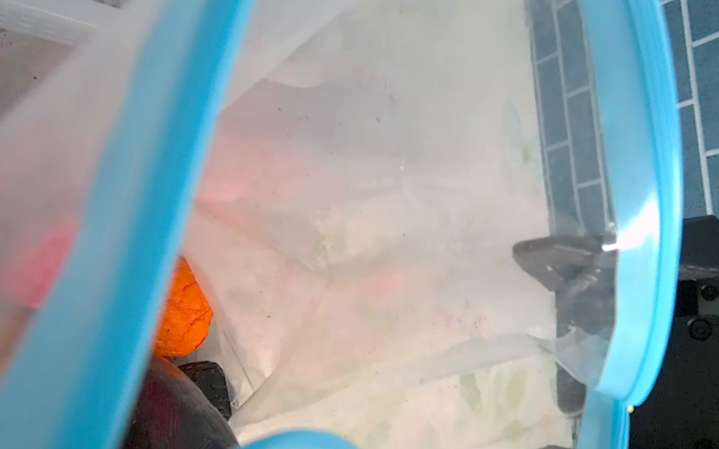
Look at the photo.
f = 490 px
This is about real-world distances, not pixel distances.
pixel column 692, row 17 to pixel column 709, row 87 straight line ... 85 millimeters
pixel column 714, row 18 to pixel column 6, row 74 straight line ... 703 millimeters
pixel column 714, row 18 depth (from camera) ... 585 millimeters
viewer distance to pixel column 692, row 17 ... 603 millimeters
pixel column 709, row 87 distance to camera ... 586 millimeters
